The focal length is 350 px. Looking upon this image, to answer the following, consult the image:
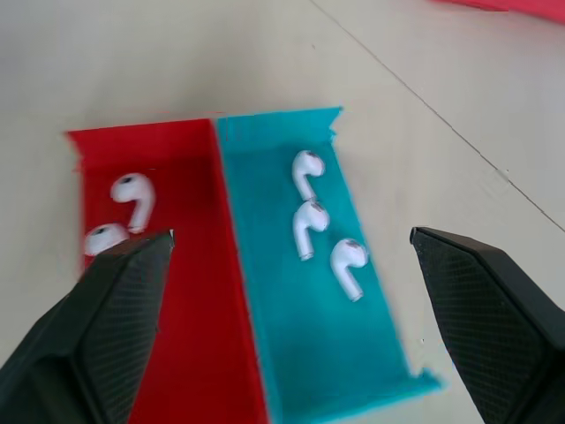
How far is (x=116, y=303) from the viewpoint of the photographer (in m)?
0.07

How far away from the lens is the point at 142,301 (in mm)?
78

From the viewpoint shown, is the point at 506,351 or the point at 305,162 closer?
the point at 506,351

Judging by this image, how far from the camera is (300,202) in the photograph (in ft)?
0.74

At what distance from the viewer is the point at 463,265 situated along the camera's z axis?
0.08 metres

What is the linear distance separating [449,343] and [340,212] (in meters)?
0.14

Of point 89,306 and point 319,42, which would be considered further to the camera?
point 319,42

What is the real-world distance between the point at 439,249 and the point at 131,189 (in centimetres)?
17.3

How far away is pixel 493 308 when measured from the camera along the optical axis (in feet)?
0.22

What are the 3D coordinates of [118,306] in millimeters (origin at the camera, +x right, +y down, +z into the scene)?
(-31, 18, 67)

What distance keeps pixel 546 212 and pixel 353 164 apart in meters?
0.15

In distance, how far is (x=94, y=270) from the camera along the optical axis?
6.9 cm

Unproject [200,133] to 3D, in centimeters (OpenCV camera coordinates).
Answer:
(-4.7, -4.7, 21.2)

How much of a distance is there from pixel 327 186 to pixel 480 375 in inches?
6.66

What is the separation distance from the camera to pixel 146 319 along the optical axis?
0.263 ft

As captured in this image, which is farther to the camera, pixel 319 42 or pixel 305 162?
pixel 319 42

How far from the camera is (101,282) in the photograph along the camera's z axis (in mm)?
66

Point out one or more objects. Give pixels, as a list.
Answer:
- blue tray [282,291]
- red tray [194,308]
